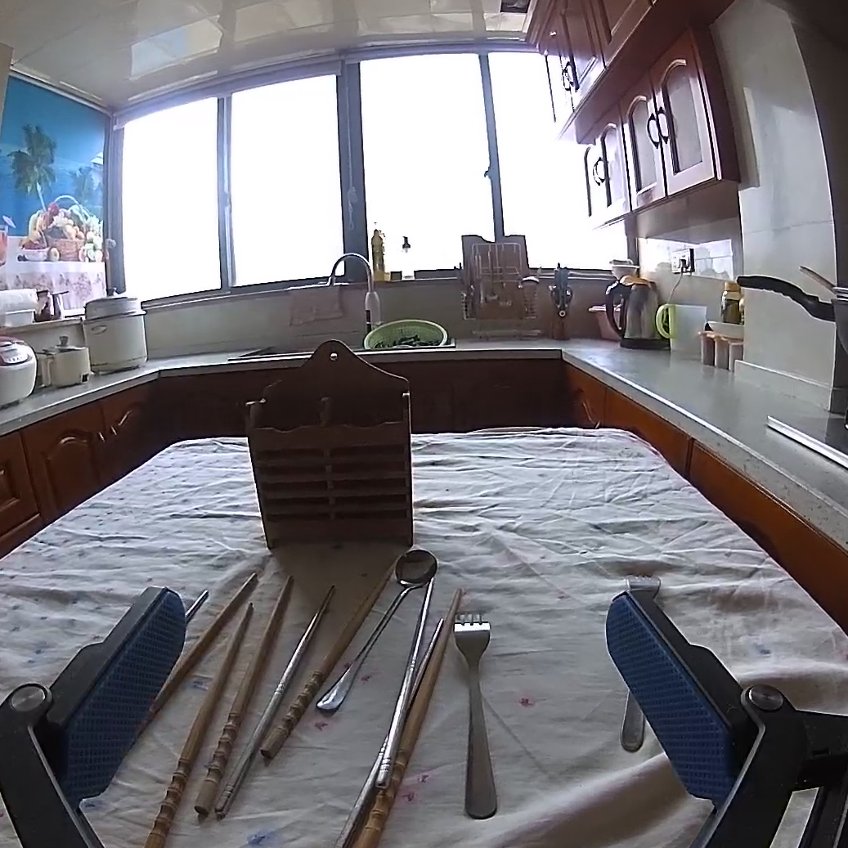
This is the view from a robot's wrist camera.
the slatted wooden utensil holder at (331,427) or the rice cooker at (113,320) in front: The slatted wooden utensil holder.
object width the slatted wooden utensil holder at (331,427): 14.4 centimeters.
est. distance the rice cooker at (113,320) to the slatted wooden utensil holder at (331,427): 171.6 centimeters.
